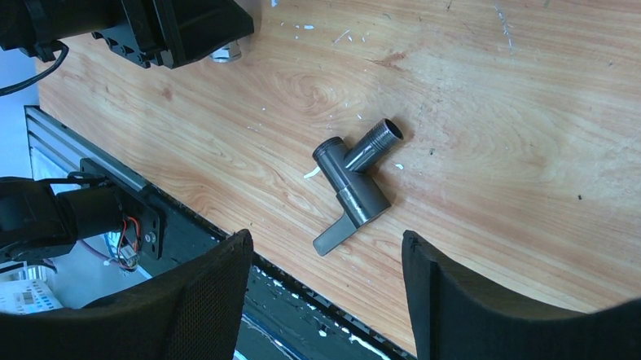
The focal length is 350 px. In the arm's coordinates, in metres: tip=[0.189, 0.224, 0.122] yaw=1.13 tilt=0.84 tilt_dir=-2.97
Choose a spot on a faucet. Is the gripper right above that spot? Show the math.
Faucet: pixel (344, 163)
Where the gripper would land: (422, 192)
Offset right in the image ≈ -0.050 m
Offset up in the image ≈ 0.019 m
Image right, in the arm's axes = (cos(yaw), sin(yaw)) = (cos(1.13), sin(1.13)) = (0.427, 0.904)
Image up, in the arm's axes = (-sin(yaw), cos(yaw)) = (-0.904, 0.427)
Move = offset right * image right + offset up * image up = -0.050 * (0.427, 0.904) + 0.019 * (-0.904, 0.427) = (-0.039, -0.037) m
New position = tip + move = (0.189, 0.224) + (-0.039, -0.037) = (0.150, 0.187) m
Length of the move = sqrt((-0.039)^2 + (-0.037)^2) = 0.054 m
Lined up (within 0.02 m)? 0.054 >= 0.02, so no
